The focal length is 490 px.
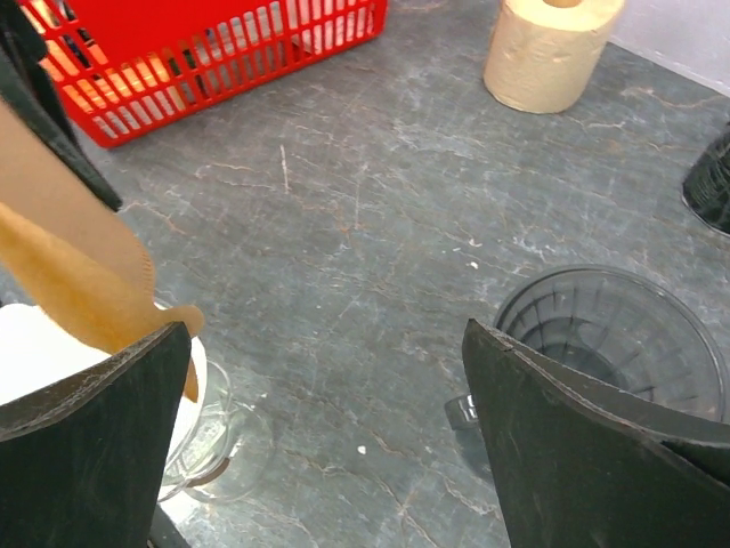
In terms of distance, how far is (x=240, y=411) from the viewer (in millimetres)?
431

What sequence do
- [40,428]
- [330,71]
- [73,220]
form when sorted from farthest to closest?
[330,71] > [73,220] > [40,428]

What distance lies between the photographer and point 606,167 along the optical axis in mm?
533

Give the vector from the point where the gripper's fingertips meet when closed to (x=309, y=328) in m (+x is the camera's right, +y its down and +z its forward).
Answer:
(-0.040, 0.033, 0.315)

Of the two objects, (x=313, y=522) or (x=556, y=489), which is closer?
(x=556, y=489)

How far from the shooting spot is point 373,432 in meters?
0.421

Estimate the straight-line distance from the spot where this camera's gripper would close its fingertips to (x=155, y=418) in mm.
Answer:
53

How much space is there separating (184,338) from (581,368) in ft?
0.714

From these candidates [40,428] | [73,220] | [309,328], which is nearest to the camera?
[40,428]

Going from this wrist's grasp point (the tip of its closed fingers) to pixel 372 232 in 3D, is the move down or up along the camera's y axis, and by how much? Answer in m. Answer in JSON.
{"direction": "up", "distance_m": 0.061}

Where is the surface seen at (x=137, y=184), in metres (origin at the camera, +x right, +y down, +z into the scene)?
(-0.260, -0.102, 0.543)

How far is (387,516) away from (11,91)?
374 millimetres

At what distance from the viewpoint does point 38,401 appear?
0.084m

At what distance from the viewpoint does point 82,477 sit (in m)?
0.082

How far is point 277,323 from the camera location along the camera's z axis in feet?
1.530

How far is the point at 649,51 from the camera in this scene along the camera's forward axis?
0.598m

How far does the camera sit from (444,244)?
1.636ft

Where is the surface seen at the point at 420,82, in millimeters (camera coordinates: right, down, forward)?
(65, -230, 596)

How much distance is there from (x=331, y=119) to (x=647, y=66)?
1.228 feet

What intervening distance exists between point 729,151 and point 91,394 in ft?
1.729

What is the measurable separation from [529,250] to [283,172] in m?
0.272

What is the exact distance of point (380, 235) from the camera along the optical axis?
505 millimetres

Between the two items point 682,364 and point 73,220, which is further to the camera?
point 682,364

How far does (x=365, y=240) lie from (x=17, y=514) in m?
0.446

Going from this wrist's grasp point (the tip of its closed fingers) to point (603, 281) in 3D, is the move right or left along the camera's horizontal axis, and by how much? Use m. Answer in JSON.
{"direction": "right", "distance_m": 0.132}

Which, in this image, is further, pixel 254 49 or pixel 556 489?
pixel 254 49

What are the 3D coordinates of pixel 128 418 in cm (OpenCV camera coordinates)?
(-5.0, 3.1, 10.1)
